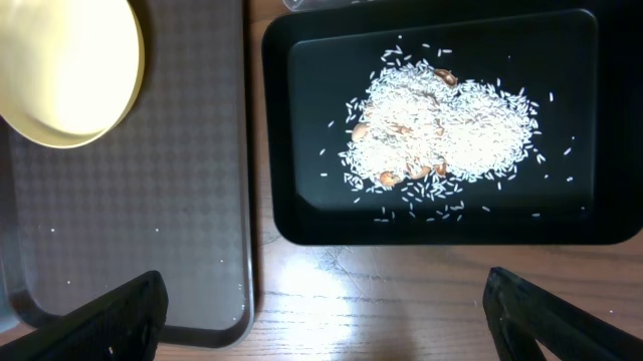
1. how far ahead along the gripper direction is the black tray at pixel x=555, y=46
roughly 20.5cm
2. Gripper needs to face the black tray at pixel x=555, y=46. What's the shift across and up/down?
right 18.5cm, then up 6.1cm
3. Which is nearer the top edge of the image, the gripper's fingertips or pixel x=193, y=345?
the gripper's fingertips
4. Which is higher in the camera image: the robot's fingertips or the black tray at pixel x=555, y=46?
the black tray at pixel x=555, y=46
